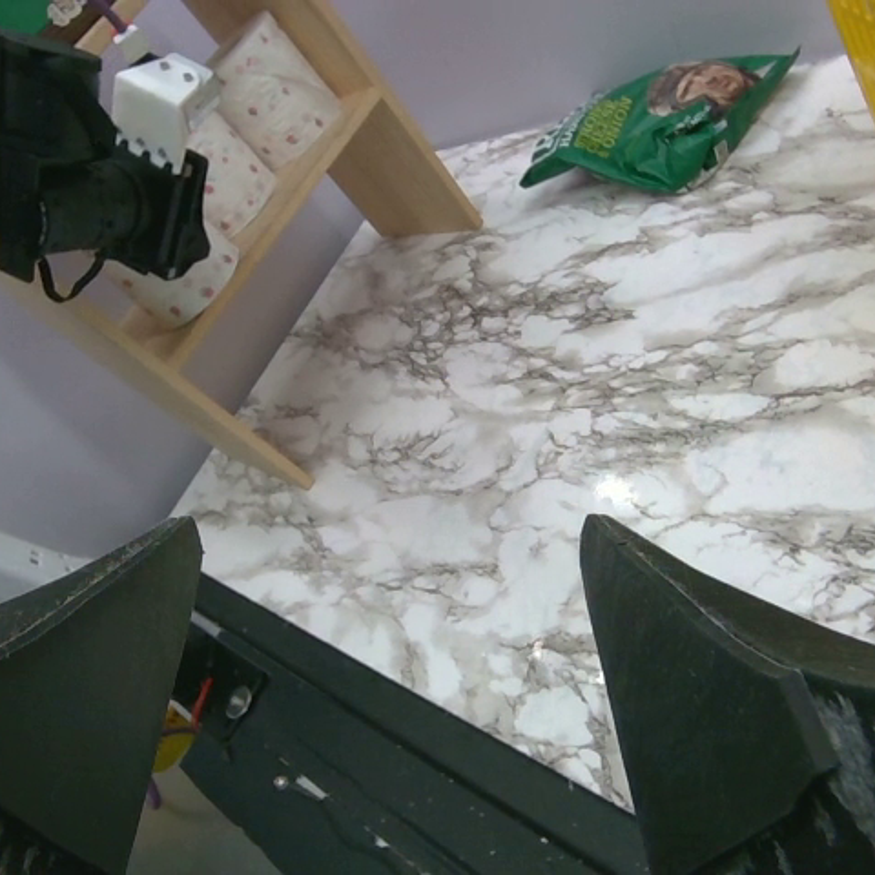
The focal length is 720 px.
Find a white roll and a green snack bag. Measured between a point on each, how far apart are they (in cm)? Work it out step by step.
White roll: pixel (277, 104), depth ~ 73.7 cm
Green snack bag: pixel (658, 132), depth ~ 70.1 cm
Difference in the image plane ~ 38.5 cm
Depth difference = 73.7 - 70.1 = 3.6 cm
Straight-line distance = sqrt(difference in the image plane**2 + depth difference**2) = sqrt(38.5**2 + 3.6**2) = 38.7 cm
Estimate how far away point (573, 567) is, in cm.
54.0
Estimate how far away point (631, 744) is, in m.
0.12
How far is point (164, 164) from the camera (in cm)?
51.3
